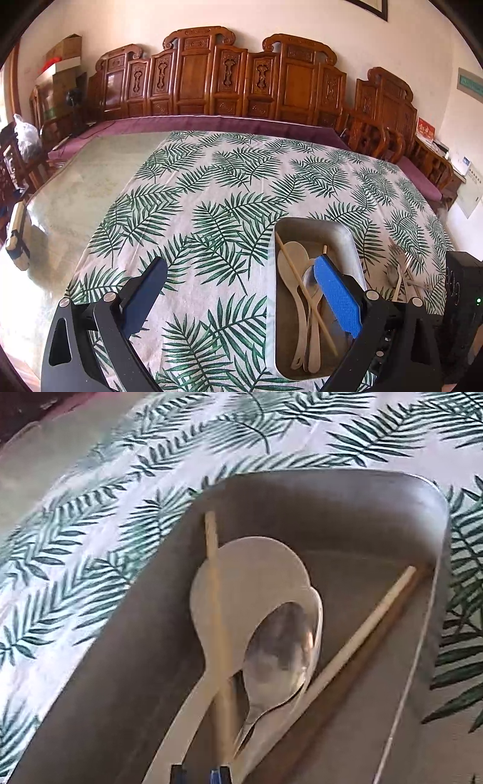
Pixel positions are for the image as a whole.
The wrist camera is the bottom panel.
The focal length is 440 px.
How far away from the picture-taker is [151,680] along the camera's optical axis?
0.19m

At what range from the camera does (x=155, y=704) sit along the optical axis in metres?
0.19

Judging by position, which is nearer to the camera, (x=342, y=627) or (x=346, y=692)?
(x=346, y=692)

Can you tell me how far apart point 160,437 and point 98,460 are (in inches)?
3.43

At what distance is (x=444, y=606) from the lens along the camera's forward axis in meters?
0.16

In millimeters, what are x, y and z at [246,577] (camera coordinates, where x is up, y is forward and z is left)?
(5, 199, -2)

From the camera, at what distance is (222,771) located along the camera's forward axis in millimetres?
110

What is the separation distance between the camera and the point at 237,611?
0.627 feet

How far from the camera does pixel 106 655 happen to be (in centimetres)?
17.0

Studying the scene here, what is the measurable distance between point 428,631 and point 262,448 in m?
0.26

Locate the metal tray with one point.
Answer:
(406, 649)

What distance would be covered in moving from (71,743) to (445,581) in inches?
6.16

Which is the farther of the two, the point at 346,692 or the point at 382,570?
the point at 382,570

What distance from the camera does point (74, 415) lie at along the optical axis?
736 millimetres

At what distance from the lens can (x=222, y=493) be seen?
0.22 m

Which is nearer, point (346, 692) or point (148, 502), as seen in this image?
point (346, 692)

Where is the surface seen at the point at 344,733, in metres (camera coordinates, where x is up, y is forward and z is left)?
(-0.055, 0.160, -0.041)

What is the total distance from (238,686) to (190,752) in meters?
0.04
